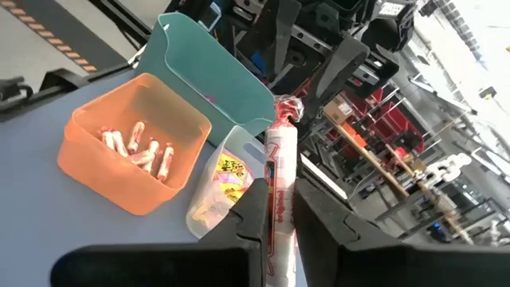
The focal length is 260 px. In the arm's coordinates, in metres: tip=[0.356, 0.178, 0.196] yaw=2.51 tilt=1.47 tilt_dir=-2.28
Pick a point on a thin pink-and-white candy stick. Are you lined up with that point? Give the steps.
Thin pink-and-white candy stick: pixel (169, 151)
Spot straight below the gripper: (281, 188)
Error right in the image: about -0.033 m
Error up in the image: about 0.247 m
Image right, in the arm's axes = (cos(yaw), sin(yaw)) = (cos(2.51), sin(2.51)) = (-0.807, 0.590)
Image up, in the arm's axes = (-sin(yaw), cos(yaw)) = (-0.590, -0.807)
Move = error right * image right + error up * image up = -0.033 * (-0.807, 0.590) + 0.247 * (-0.590, -0.807) = (-0.119, -0.219) m
Target = tip + move = (0.356, 0.178) + (-0.119, -0.219) = (0.237, -0.041) m
Distance to move = sqrt((-0.119)^2 + (-0.219)^2) = 0.249 m
Lined up (within 0.02 m)? 0.249 >= 0.02, so no
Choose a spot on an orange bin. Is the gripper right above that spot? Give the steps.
Orange bin: pixel (144, 100)
Spot straight below the gripper: (281, 188)
Error right in the image: about -0.105 m
Error up in the image: about 0.289 m
Image right, in the arm's axes = (cos(yaw), sin(yaw)) = (cos(2.51), sin(2.51)) = (-0.807, 0.590)
Image up, in the arm's axes = (-sin(yaw), cos(yaw)) = (-0.590, -0.807)
Move = error right * image right + error up * image up = -0.105 * (-0.807, 0.590) + 0.289 * (-0.590, -0.807) = (-0.086, -0.295) m
Target = tip + move = (0.356, 0.178) + (-0.086, -0.295) = (0.270, -0.117) m
Distance to move = sqrt((-0.086)^2 + (-0.295)^2) = 0.307 m
Lined up (within 0.02 m)? 0.307 >= 0.02, so no
